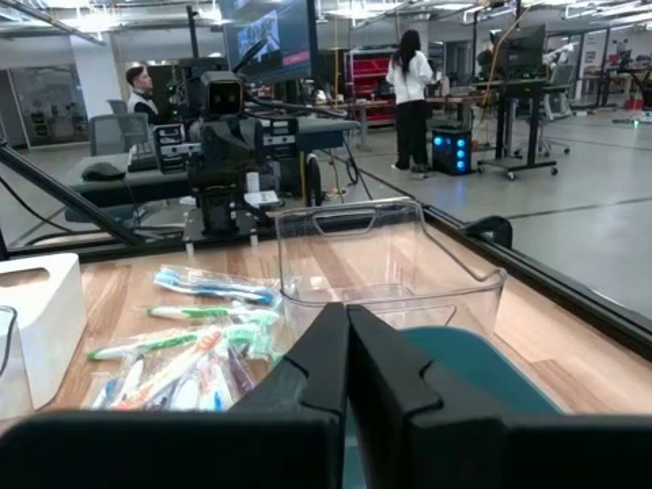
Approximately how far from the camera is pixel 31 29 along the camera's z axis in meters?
4.08

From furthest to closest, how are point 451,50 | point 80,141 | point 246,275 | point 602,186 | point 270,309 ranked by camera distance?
1. point 451,50
2. point 80,141
3. point 602,186
4. point 246,275
5. point 270,309

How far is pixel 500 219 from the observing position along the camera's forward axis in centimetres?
68.2

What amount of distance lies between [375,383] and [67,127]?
206.86 inches

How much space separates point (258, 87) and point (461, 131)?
3918mm

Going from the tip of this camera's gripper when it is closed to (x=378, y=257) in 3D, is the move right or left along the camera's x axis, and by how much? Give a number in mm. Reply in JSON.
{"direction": "right", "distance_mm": 71}

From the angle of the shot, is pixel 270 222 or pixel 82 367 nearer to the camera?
pixel 82 367

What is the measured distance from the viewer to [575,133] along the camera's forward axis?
572.4cm

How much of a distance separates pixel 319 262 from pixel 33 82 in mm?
4889

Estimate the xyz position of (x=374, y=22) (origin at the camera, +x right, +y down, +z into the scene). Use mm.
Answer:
(537, -2494, 4970)

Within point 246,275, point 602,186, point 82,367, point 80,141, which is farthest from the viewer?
point 80,141

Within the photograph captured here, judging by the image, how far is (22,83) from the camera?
13.755ft

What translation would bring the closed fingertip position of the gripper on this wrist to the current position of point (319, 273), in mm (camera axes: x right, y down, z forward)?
(-14, 21, 502)

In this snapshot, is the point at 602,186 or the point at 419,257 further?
the point at 602,186

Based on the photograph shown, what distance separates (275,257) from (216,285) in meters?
0.13

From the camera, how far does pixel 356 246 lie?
0.70m

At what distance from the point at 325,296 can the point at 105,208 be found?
29.44 inches

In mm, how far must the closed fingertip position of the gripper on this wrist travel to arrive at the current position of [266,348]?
321

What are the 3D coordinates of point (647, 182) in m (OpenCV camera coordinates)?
(2.932, -0.564, 4.140)

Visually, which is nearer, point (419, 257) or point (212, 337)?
point (212, 337)

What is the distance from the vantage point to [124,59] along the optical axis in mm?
4406

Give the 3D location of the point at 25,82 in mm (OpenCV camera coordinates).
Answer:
(-2989, -1613, 4198)

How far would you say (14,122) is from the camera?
13.975ft

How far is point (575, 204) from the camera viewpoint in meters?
3.67

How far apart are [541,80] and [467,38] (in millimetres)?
1198

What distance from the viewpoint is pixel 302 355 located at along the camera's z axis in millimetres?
75

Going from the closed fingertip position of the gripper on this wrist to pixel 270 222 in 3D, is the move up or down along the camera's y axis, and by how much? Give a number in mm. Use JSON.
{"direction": "up", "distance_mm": 59}
